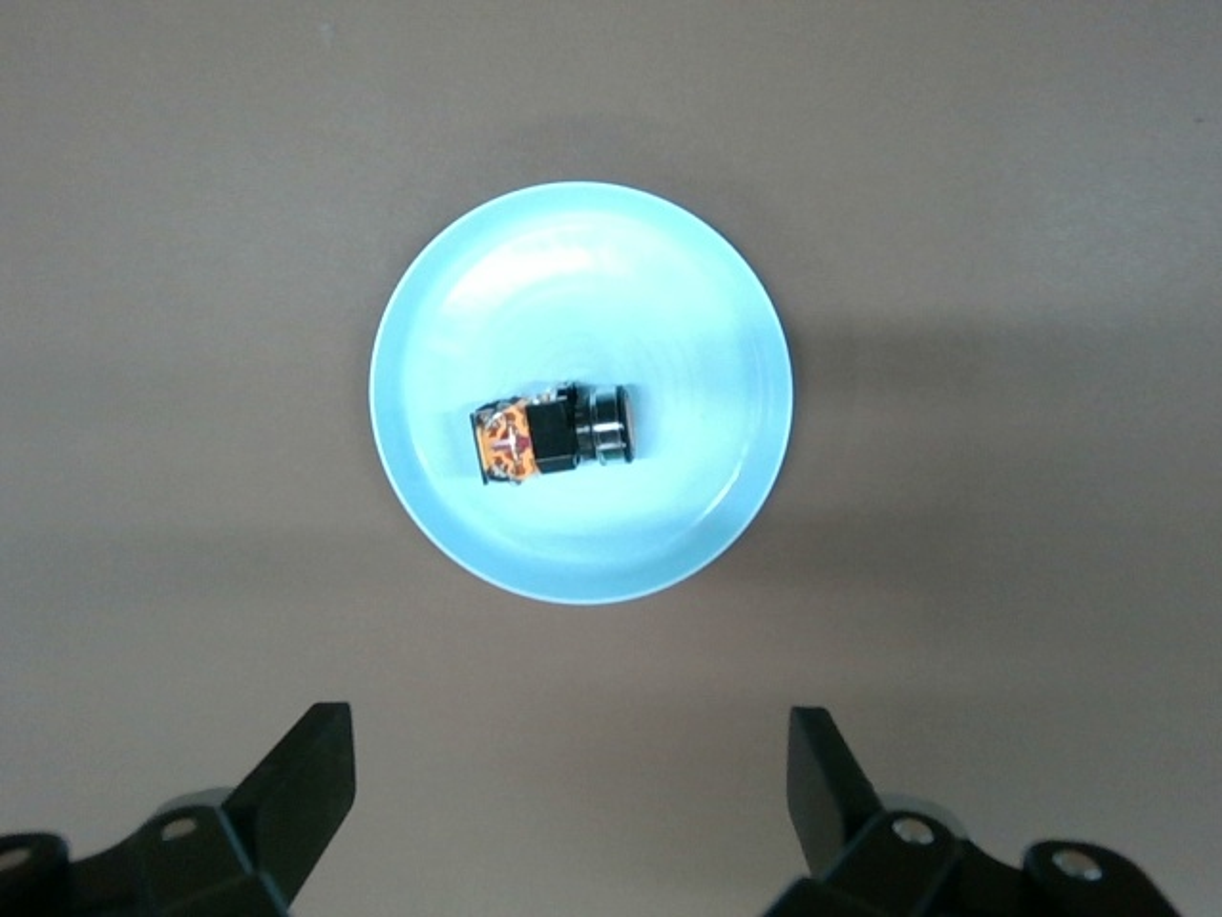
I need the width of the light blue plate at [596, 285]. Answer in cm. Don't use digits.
eighteen centimetres
